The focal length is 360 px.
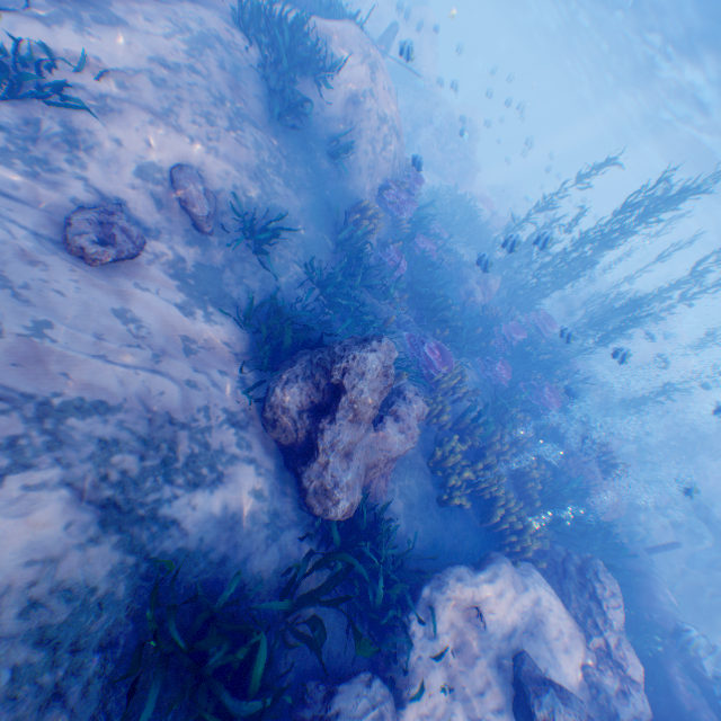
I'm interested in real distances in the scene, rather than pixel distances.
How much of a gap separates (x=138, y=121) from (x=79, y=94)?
0.84 meters

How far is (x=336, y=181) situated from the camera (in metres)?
10.5

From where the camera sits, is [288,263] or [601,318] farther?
[601,318]

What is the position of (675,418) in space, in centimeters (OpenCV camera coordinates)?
(1743, 321, 1995)

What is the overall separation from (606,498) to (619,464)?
1.17 metres

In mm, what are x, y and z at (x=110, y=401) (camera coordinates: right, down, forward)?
(-2771, 457, 4004)

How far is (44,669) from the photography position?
2533 mm

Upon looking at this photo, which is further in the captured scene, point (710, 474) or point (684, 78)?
point (684, 78)

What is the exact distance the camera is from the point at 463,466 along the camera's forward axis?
8578 millimetres

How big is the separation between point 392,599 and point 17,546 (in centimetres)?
476

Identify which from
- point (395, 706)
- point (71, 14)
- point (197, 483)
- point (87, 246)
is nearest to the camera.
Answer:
point (197, 483)

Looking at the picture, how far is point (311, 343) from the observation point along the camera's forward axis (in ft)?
23.1

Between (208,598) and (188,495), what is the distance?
1087 mm

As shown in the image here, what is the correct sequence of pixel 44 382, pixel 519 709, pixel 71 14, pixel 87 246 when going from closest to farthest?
1. pixel 44 382
2. pixel 87 246
3. pixel 519 709
4. pixel 71 14

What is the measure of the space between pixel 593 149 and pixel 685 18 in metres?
63.0

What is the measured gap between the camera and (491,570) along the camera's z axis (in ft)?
20.4

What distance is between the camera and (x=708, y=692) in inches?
298

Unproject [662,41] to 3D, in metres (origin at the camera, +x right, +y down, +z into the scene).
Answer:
(16.43, -17.34, 19.58)

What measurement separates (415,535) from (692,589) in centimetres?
1281

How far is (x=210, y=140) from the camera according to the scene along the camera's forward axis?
7.24m

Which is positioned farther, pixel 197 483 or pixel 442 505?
pixel 442 505

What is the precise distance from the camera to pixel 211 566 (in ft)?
12.9

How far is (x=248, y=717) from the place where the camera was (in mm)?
3404
